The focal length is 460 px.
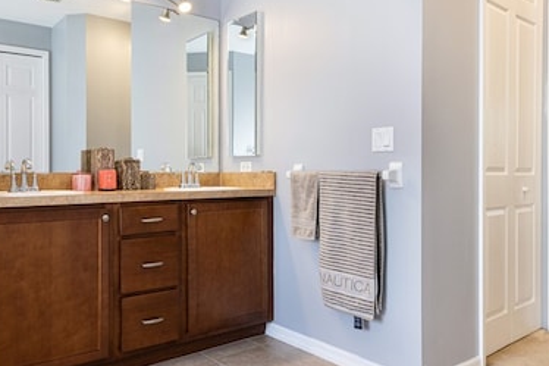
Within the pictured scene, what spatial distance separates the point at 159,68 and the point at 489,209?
203 centimetres

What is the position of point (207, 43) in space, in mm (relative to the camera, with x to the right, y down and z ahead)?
(-454, -928, 3068)

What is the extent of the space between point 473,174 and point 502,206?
1.37 ft

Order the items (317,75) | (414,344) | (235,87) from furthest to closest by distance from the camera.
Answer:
(235,87)
(317,75)
(414,344)

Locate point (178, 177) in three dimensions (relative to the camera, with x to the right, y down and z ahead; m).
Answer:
(-0.62, -0.04, 2.92)

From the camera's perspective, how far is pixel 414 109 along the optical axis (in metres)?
2.09

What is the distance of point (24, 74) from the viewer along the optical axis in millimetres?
2263

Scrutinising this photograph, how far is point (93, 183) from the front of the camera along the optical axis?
8.04 feet

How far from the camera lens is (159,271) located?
2.25 m

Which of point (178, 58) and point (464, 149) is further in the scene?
point (178, 58)

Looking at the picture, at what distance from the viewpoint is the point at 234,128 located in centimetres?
301

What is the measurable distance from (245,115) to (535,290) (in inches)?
79.1

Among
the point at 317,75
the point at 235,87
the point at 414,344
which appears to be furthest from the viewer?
the point at 235,87

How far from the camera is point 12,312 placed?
1773 millimetres

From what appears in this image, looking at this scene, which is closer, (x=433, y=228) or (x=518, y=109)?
(x=433, y=228)

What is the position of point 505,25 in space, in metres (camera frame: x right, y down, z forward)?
(1.23, -0.85, 2.69)

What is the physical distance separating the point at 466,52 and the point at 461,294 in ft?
3.72

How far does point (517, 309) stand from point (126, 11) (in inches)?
111

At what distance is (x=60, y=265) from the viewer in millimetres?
1902

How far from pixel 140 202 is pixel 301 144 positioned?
3.11 ft

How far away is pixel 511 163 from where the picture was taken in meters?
2.73

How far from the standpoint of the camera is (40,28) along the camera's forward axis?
234 cm

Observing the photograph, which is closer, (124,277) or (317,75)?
(124,277)
